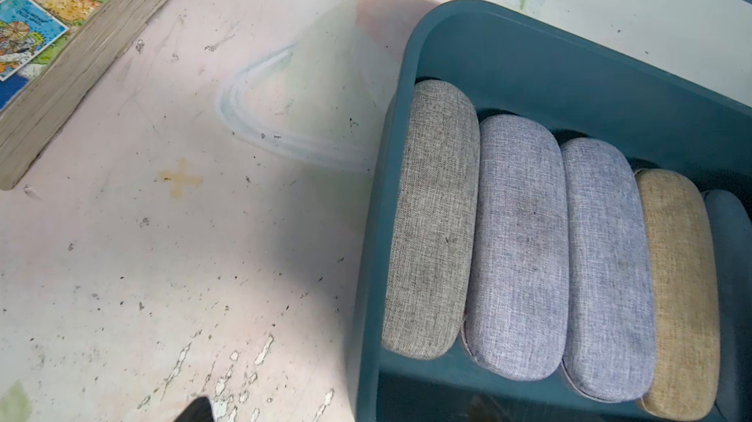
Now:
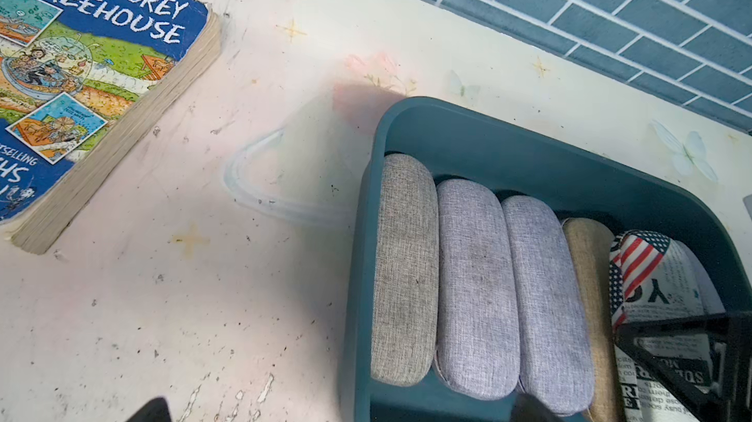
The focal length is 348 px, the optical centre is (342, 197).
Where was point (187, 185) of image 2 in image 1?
[176, 113]
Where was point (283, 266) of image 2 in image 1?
[288, 213]
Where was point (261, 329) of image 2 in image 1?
[261, 284]
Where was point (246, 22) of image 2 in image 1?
out of view
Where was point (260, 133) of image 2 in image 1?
[264, 51]
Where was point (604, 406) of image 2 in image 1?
[662, 394]
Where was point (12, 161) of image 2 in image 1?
out of view
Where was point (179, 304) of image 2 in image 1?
[168, 251]
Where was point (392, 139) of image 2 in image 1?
[427, 59]
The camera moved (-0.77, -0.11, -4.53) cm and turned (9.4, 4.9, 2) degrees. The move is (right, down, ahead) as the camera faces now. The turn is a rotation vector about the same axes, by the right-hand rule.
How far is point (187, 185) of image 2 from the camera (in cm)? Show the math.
Same point in image 1: (176, 113)
Lens distortion: small
With the camera's turn undone = (176, 113) rotated by (-9.4, -4.9, -2) degrees = (141, 176)
Shift in x = 141 - 187 = -46 px
Pixels from centre = 141 - 342 = -201 px
Depth = (focal length * move right - pixels from centre * move ahead) / shift = (348 * (-0.77) - (-201) * (-4.53)) / (-46) = (-267.96 - 910.53) / (-46) = -1178.49 / (-46) = 25.6 cm
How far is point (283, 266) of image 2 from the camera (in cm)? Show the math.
Same point in image 1: (288, 213)
Lens distortion: small
With the camera's turn undone = (288, 213) rotated by (-9.4, -4.9, -2) degrees = (257, 275)
Shift in x = 257 - 283 = -26 px
Pixels from centre = 257 - 342 = -85 px
Depth = (focal length * move right - pixels from centre * move ahead) / shift = (348 * (-0.77) - (-85) * (-4.53)) / (-26) = (-267.96 - 385.05) / (-26) = -653.01 / (-26) = 25.1 cm
